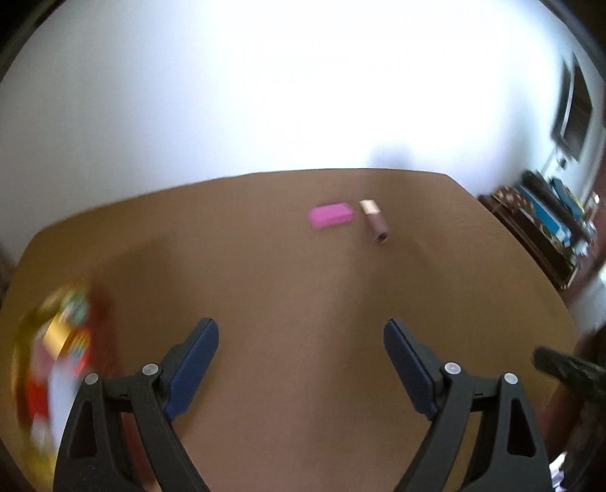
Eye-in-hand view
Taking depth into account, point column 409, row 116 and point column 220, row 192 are 474 millimetres apart.
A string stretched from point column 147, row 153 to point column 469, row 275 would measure 603 millimetres.
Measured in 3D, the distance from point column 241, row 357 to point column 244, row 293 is 83 millimetres.
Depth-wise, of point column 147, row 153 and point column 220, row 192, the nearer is point column 147, row 153.
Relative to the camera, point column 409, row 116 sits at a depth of 452 millimetres.
